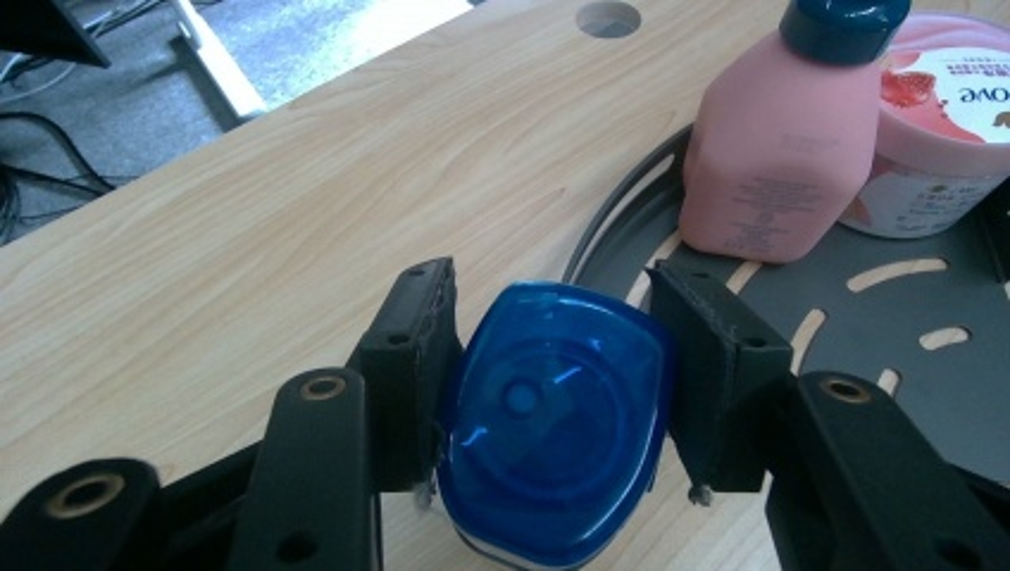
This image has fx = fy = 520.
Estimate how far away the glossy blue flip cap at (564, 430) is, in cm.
8.9
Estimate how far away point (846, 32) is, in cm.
17.8
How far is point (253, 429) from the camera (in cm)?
24.7
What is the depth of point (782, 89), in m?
0.20
